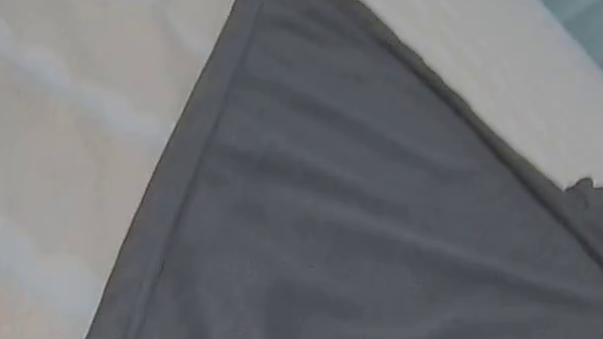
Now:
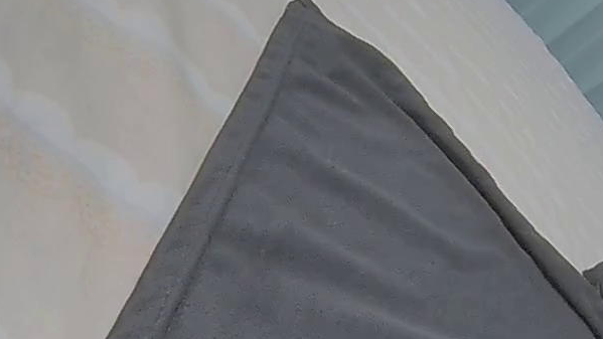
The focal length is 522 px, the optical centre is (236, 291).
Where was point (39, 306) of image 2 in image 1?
[60, 219]
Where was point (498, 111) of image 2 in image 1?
[471, 40]
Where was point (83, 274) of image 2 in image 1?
[94, 191]
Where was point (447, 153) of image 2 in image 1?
[420, 78]
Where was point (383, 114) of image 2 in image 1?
[355, 46]
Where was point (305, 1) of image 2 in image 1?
out of view
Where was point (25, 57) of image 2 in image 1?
[22, 15]
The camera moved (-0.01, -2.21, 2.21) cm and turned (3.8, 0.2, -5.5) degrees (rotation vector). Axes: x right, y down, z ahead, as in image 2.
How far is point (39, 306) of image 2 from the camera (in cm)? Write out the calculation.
Match in image 1: (60, 219)
Lens distortion: too large to triangulate
Estimated depth ≈ 14.2 cm
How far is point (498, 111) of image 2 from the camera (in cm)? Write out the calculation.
Match in image 1: (471, 40)
Lens distortion: too large to triangulate
Estimated depth ≈ 50.0 cm
